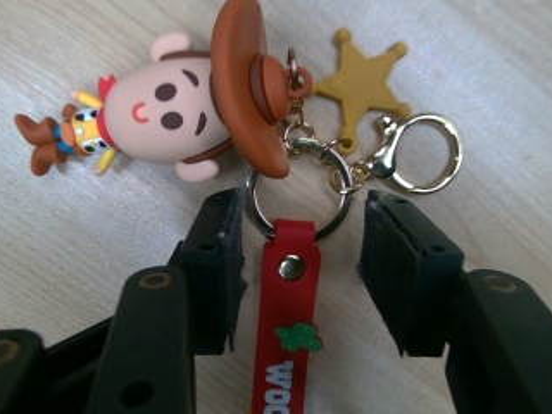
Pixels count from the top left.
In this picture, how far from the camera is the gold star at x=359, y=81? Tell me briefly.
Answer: Roughly 0.105 m from the viewpoint.
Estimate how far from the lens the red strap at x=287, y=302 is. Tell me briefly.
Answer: The red strap at x=287, y=302 sits about 0.111 m away.
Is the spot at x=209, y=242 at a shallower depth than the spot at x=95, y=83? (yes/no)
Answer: yes
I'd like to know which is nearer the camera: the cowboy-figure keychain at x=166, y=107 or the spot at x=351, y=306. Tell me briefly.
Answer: It looks like the cowboy-figure keychain at x=166, y=107 is nearer.
